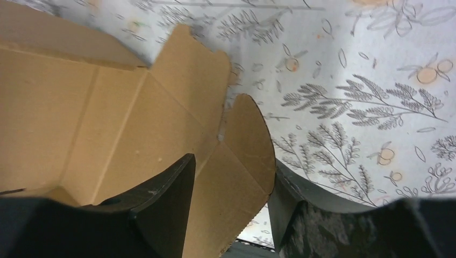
(1) As pictured, are the gripper fingers to the right or the left of the paper box at (103, 117)?
Solution: right
(2) Is 110 mm forward too far, in the sense that the gripper's fingertips would go past the paper box at (103, 117)? Return a boolean.
Solution: true
